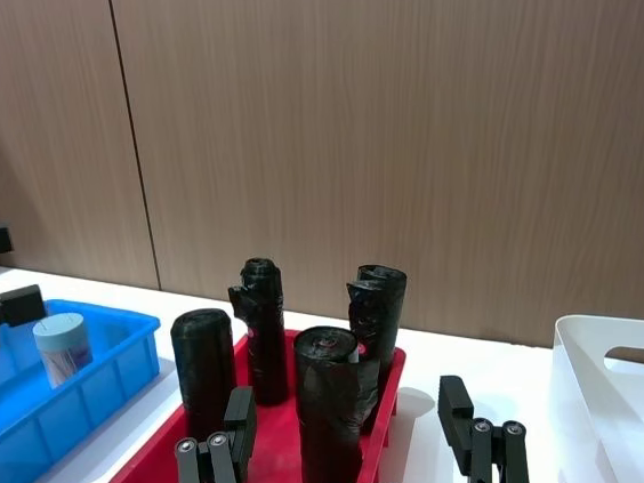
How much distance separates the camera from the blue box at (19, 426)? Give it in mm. I'd estimate 378 mm.
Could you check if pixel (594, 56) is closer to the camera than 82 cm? yes
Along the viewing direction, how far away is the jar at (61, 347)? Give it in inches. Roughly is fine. That's 19 in.
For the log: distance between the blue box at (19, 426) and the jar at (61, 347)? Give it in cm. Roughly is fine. It comes to 12 cm.
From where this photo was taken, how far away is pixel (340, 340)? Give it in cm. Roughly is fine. Approximately 31 cm.
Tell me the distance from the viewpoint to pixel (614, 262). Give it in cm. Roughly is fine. The camera is 51 cm from pixel (614, 262).
